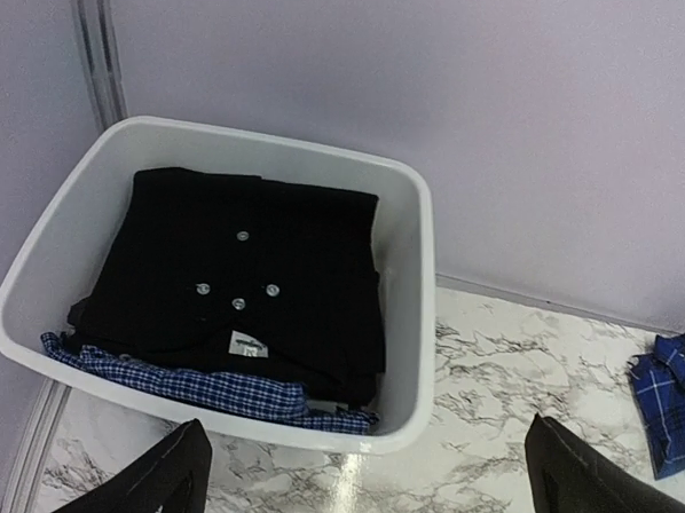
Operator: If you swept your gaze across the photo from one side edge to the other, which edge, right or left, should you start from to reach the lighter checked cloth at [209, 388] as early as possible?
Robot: left
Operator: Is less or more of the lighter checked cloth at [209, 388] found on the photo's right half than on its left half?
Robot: less
